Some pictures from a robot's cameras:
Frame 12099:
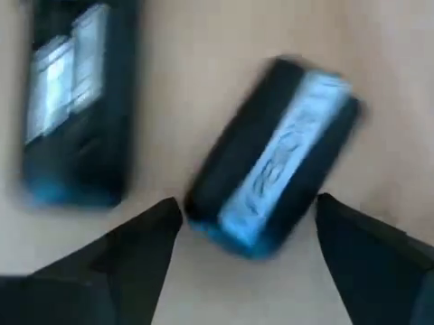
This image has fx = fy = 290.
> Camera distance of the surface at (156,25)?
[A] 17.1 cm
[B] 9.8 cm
B
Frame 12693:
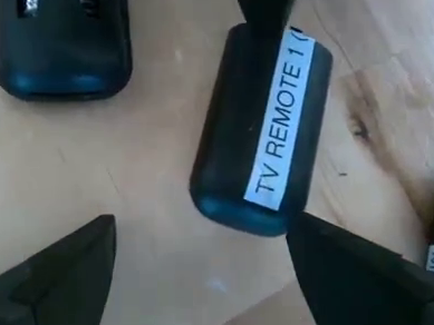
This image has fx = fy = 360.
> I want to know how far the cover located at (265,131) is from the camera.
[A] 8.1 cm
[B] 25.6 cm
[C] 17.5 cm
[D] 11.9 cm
D
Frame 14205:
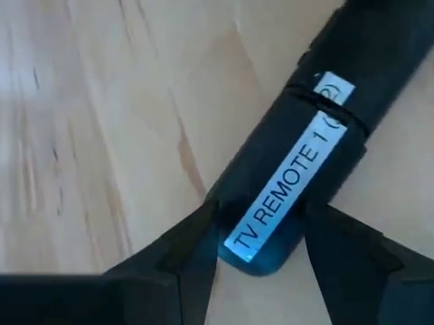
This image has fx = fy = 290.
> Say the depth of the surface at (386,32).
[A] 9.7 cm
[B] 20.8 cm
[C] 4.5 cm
A
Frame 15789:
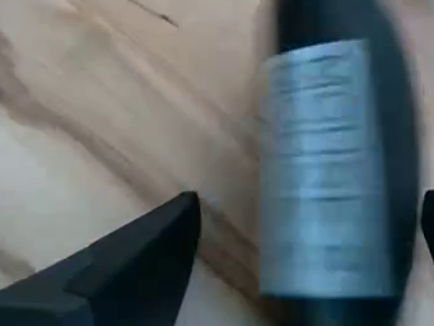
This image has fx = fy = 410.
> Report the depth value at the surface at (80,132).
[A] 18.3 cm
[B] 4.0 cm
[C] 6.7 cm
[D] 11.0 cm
D
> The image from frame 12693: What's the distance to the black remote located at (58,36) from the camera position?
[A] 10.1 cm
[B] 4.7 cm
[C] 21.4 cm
A
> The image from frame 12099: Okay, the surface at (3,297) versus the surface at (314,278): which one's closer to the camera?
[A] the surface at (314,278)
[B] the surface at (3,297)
B
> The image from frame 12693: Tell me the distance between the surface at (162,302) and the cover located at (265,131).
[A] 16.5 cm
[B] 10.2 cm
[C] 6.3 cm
C
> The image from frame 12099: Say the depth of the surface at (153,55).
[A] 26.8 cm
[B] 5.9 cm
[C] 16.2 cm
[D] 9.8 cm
D
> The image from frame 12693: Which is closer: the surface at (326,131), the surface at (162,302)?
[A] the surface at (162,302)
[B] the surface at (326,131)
A
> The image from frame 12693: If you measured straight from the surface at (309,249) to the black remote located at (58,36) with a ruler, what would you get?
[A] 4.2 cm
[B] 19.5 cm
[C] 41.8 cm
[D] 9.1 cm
D
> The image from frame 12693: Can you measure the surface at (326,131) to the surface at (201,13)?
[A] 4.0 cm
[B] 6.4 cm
B
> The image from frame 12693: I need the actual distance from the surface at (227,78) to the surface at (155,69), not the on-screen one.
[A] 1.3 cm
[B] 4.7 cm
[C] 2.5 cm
C
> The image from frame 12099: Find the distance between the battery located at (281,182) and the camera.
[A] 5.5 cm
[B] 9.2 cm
B
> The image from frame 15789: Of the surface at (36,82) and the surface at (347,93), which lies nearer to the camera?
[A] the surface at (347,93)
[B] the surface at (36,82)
A
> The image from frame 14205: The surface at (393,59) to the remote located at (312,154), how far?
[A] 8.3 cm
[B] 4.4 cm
B
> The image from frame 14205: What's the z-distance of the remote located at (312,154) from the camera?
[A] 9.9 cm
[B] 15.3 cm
A
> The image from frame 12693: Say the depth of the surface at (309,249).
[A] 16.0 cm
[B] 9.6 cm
B
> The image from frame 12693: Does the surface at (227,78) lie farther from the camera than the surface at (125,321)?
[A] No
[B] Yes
B
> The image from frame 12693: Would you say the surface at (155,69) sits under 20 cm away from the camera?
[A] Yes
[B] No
A
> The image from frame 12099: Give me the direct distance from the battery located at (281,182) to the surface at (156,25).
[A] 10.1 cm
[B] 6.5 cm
B
